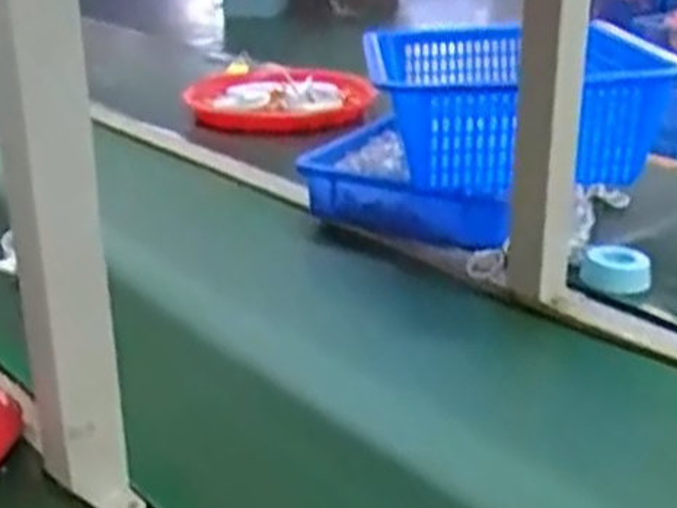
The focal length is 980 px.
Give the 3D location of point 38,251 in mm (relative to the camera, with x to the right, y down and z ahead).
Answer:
(-160, -2, 517)

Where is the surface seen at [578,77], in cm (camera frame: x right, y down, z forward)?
(19.3, -14.1, 78.8)

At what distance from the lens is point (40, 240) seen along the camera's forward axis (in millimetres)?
510

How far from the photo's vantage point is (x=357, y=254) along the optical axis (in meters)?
1.035

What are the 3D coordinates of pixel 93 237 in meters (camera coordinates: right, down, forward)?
(-0.132, -0.009, 0.523)

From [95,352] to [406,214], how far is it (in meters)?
0.465

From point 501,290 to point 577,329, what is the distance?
7.4 centimetres

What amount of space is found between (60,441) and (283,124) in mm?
818

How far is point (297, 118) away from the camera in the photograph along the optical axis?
4.429ft

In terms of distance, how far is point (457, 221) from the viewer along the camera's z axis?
0.937 metres

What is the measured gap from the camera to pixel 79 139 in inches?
19.66

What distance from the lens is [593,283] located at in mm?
855

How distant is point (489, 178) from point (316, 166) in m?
0.202

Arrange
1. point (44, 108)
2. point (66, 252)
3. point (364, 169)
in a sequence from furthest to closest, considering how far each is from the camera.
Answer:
1. point (364, 169)
2. point (66, 252)
3. point (44, 108)

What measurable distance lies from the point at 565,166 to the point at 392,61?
0.366 m

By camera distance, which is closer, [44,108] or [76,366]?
[44,108]

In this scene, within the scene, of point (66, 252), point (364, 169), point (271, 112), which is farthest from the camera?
point (271, 112)

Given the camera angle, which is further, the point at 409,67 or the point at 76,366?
the point at 409,67

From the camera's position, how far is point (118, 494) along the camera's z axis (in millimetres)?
596

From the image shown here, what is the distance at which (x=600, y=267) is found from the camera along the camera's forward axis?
2.785 ft

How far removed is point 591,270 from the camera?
855 mm

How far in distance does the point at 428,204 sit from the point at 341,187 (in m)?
0.118

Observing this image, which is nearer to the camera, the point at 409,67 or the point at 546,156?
the point at 546,156
